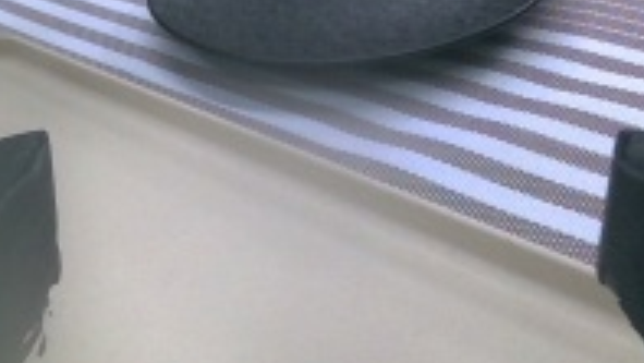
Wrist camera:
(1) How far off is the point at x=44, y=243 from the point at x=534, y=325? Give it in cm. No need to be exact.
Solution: 15
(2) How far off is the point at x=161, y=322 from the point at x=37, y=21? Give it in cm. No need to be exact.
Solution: 25
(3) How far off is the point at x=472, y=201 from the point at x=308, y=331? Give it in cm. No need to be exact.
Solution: 8
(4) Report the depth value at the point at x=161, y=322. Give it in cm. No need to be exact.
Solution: 22
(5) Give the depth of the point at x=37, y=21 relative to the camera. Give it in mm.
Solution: 395
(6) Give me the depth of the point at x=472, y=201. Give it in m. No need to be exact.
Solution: 0.25
